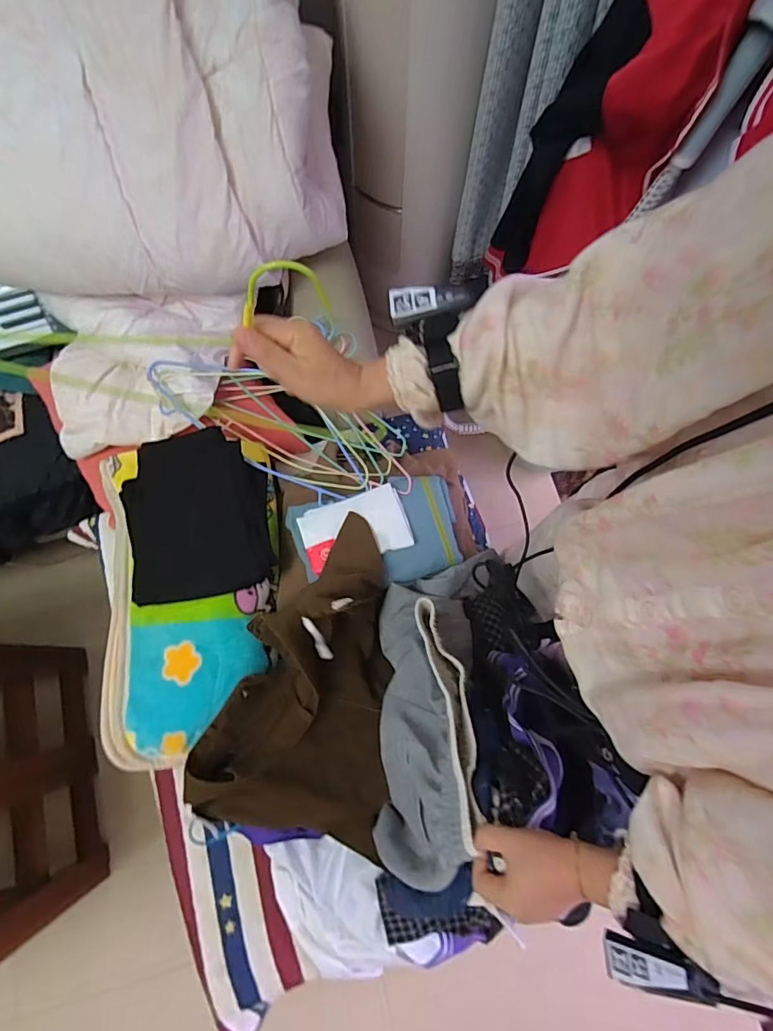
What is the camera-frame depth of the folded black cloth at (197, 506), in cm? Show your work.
Edges: (187, 433), (207, 598)
Actual size across the line of sight ~ 28.3 cm
Apparent size = sqrt((207 - 187)**2 + (598 - 433)**2) = 166 px
Focal length ~ 490 px
Distance from the camera = focal length * actual size / apparent size = 490 * 28.3 / 166 = 83.5 cm
